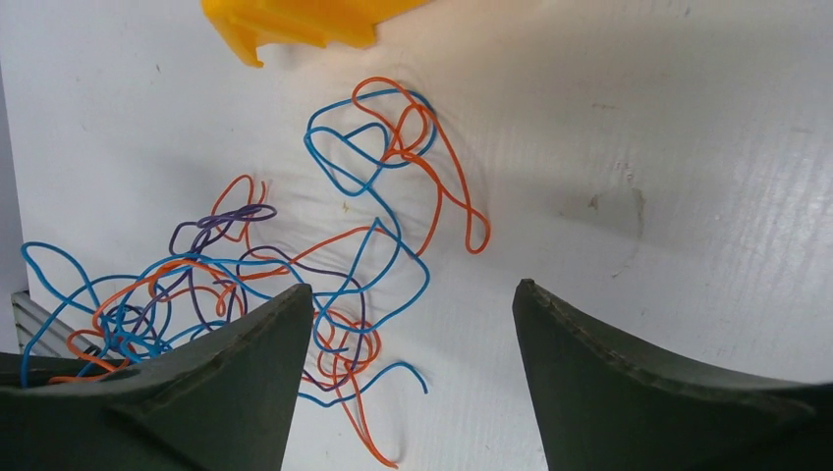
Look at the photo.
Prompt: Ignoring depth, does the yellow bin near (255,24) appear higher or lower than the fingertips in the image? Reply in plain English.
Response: In the image, the yellow bin near (255,24) appears higher than the fingertips.

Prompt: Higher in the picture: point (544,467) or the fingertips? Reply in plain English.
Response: The fingertips are higher in the picture.

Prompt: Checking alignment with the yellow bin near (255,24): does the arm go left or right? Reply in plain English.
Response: The lateral correction needed for the yellow bin near (255,24) is to the left.

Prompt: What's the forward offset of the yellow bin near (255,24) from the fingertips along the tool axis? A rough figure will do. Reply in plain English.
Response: Counting only the direction the gripper points, the yellow bin near (255,24) is ahead of the jaw tips by 8 cm.

